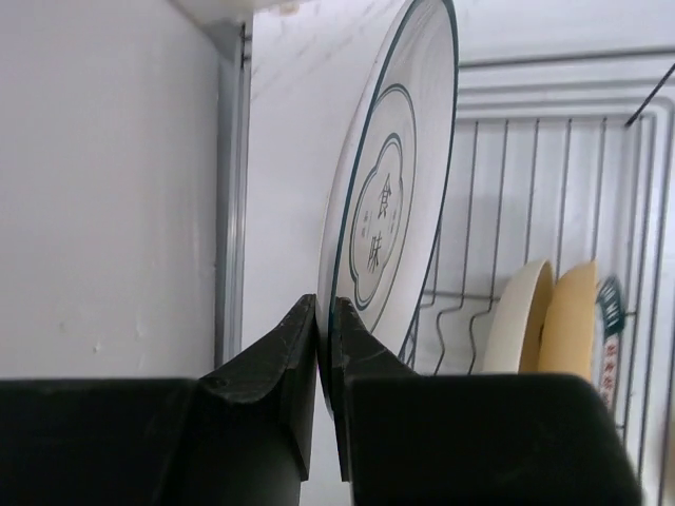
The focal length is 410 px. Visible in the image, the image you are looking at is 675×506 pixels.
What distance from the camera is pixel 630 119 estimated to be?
0.408m

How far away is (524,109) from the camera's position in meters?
0.444

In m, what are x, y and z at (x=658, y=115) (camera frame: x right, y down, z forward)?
(0.313, -0.141, 0.402)

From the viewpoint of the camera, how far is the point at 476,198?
459 millimetres

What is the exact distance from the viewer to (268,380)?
76 mm

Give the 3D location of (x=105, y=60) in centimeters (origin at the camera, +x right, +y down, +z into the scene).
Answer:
(-27.5, -23.2, 47.8)

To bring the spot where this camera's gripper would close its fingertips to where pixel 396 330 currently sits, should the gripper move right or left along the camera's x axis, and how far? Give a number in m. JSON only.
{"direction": "right", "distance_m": 0.037}

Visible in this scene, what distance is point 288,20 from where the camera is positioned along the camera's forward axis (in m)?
0.557

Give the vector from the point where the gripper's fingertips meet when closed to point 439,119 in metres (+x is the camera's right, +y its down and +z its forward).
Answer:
(0.058, -0.089, 0.066)

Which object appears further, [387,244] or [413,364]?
[413,364]

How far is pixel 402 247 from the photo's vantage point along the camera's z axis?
0.224 m

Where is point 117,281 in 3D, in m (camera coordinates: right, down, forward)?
(-0.269, 0.028, 0.495)

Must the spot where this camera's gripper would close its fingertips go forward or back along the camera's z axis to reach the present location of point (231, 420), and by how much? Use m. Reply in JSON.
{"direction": "back", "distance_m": 0.104}

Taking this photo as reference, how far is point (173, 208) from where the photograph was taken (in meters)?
0.582

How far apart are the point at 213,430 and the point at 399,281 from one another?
0.633ft

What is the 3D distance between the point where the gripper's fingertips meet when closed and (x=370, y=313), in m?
0.056

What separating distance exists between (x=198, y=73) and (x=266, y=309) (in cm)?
37.9

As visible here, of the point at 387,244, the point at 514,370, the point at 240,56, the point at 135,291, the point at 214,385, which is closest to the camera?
the point at 214,385

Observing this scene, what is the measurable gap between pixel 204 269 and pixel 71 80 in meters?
0.299

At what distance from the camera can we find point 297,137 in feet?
1.788

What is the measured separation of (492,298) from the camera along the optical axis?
1.475ft

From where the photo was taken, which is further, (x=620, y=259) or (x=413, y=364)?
(x=413, y=364)

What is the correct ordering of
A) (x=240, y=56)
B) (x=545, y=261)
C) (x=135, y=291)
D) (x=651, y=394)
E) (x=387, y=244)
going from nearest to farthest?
(x=387, y=244) < (x=545, y=261) < (x=651, y=394) < (x=135, y=291) < (x=240, y=56)

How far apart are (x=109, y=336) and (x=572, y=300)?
0.482 meters

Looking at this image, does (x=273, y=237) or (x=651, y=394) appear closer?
(x=651, y=394)

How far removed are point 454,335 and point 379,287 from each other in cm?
29.1

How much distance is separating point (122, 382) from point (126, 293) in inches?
21.00
